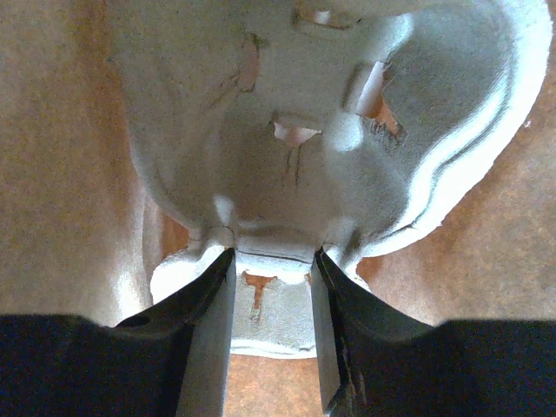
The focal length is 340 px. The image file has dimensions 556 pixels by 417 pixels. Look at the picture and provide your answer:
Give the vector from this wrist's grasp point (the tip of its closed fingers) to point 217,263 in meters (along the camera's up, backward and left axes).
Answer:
(0.001, 0.029, 0.020)

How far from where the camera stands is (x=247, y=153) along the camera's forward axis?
0.413ft

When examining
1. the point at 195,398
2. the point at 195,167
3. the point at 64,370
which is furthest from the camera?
the point at 195,167

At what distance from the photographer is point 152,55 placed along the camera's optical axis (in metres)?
0.09

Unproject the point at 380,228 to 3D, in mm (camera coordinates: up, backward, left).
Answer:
(-6, -124, -37)

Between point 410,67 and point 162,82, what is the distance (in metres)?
0.07

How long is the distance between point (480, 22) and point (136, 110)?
0.310 ft

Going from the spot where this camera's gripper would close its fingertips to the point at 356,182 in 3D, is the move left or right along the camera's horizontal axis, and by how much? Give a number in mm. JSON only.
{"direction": "right", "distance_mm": 31}

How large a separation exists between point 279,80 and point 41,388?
4.02 inches

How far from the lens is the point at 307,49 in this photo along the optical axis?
10.4 cm

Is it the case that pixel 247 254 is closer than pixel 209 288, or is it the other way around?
pixel 209 288

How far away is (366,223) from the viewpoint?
5.03 inches

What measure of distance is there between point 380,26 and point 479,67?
0.03 m

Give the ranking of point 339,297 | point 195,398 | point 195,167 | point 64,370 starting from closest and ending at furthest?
point 64,370, point 195,398, point 339,297, point 195,167

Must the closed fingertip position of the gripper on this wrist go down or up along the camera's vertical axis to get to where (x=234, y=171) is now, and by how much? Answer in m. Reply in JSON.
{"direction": "up", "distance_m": 0.034}

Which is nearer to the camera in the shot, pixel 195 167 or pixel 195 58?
pixel 195 58

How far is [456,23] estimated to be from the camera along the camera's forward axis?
0.09 m

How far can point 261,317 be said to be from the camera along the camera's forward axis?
6.09 inches

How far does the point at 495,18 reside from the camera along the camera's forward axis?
0.08 metres

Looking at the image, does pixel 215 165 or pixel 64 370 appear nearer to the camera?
pixel 64 370

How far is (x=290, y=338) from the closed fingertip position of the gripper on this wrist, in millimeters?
38

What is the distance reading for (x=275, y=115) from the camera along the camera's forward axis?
0.392 feet

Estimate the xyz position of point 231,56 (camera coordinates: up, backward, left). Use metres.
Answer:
(0.046, -0.100, 0.014)

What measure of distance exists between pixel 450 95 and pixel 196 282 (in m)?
0.09

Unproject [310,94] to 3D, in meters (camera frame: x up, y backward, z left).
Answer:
(0.040, -0.115, -0.011)

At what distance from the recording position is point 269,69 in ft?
0.35

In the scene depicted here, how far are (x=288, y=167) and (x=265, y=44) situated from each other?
44mm
